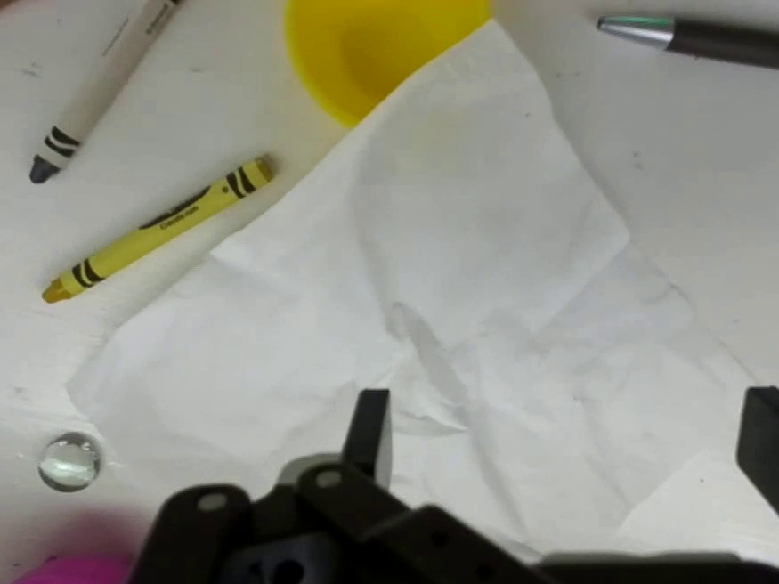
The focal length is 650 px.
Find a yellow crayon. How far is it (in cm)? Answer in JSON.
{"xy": [249, 176], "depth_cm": 22.0}
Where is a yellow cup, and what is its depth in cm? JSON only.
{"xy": [360, 41], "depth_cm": 21.0}
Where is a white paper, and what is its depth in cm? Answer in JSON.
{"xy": [439, 279], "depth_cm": 23.6}
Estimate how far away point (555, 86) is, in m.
0.231
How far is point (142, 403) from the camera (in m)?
0.238
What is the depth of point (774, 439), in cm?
14.3
